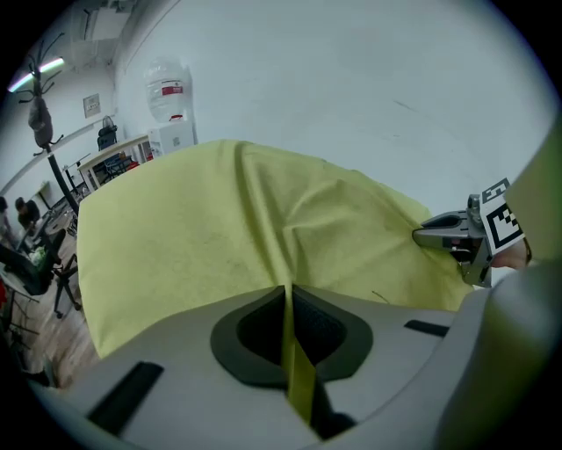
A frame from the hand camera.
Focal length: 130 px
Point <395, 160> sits 43 cm from the camera.
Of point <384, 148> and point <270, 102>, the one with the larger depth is point <270, 102>.
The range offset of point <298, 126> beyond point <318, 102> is 10 cm.
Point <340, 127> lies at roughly 47 cm from the camera.
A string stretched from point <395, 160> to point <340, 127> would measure 28 cm.
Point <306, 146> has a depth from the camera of 58 cm.
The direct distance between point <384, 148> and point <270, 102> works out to 57 cm.
